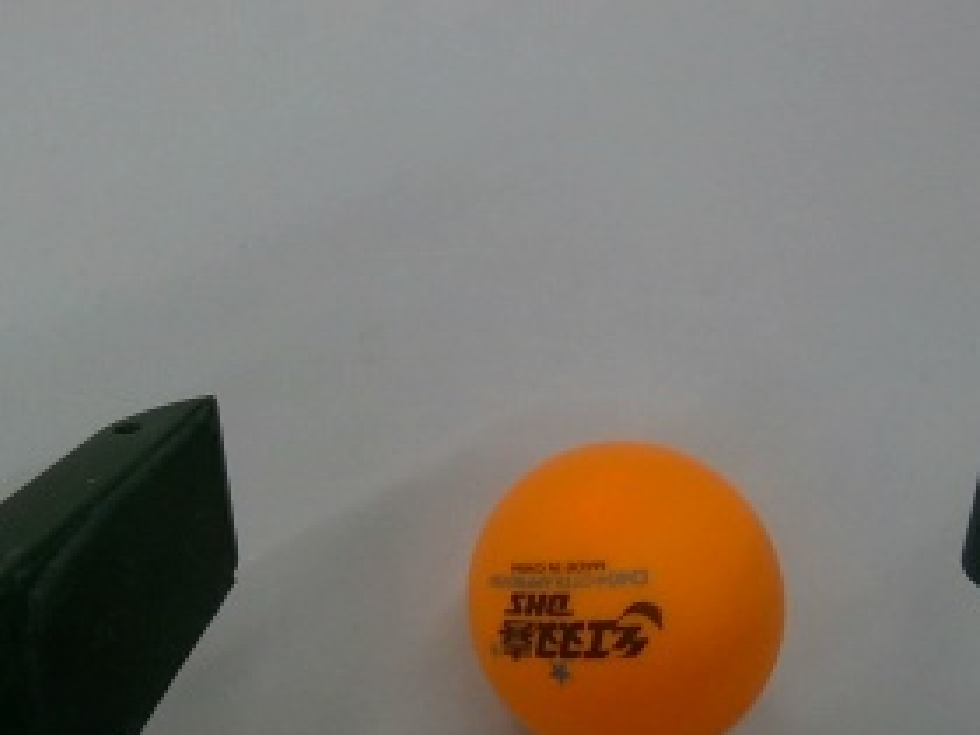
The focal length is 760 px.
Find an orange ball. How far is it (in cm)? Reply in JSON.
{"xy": [624, 603], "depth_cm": 8.1}
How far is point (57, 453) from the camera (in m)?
0.122
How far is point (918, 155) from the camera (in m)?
0.179
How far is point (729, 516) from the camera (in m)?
0.090
